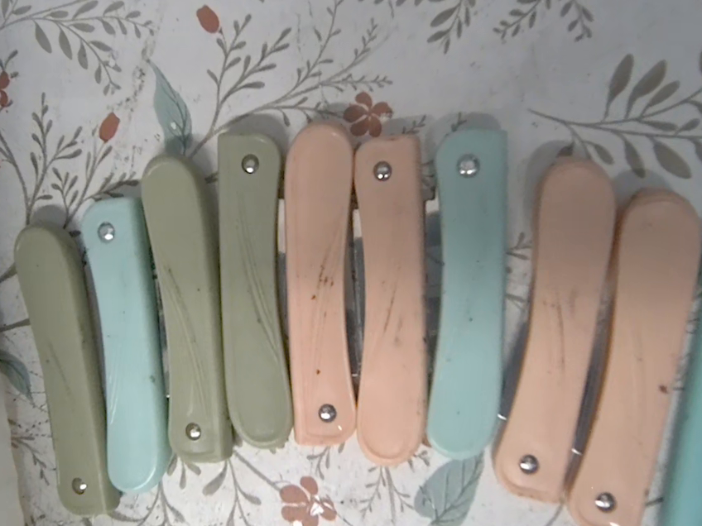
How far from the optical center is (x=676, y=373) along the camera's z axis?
0.185 metres

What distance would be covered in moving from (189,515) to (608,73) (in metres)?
0.198

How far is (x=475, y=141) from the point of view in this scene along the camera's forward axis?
17.7cm

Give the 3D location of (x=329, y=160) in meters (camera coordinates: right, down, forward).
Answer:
(-0.008, -0.031, 0.180)

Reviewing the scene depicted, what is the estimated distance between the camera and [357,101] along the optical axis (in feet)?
0.618

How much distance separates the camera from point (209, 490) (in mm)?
196

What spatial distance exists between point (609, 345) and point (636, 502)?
0.150ft

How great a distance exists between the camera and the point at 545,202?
17.5 centimetres

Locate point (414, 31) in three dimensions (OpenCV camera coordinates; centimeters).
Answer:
(2.0, -7.1, 18.6)

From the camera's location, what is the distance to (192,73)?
192mm

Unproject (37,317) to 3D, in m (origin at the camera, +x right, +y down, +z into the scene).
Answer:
(-0.112, 0.018, 0.188)

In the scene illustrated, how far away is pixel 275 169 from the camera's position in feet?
0.600

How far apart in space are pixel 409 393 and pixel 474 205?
0.059m

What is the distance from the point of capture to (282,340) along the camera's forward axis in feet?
0.600

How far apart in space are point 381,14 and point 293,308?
0.095m

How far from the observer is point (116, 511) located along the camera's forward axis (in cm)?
19.9

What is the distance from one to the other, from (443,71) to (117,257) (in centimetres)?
12.4

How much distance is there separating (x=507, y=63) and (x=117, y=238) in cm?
14.1
